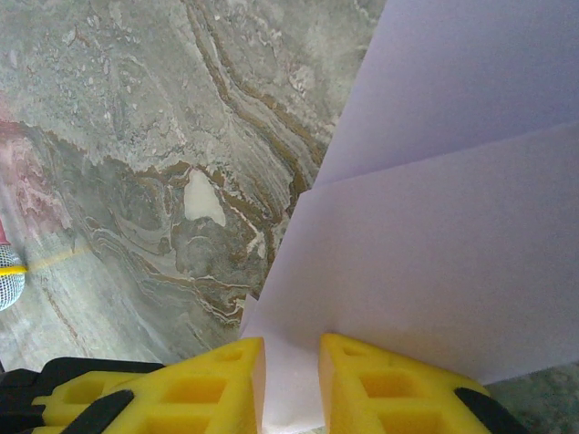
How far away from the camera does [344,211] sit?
3.08 inches

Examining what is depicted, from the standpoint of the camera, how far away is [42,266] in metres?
0.255

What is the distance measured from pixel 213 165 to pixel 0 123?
0.235m

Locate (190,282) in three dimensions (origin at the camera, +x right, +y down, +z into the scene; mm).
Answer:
(-37, 24, 131)

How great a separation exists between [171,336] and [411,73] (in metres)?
0.135

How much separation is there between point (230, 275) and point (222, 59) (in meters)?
0.065

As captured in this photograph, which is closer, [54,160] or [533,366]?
[533,366]

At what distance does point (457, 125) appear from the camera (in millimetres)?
61

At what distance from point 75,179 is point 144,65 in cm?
9.2

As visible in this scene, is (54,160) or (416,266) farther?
(54,160)

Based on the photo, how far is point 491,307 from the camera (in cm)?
6.2

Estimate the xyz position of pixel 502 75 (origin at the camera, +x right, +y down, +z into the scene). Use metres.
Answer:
(0.034, -0.022, 0.056)

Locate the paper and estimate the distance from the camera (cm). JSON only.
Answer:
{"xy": [454, 226], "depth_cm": 6.4}

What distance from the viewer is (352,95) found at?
7.5 centimetres

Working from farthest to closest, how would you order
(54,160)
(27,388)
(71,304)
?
(71,304), (54,160), (27,388)

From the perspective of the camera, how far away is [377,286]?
0.076 metres

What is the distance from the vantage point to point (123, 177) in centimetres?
14.8

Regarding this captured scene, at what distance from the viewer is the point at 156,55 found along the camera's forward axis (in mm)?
117
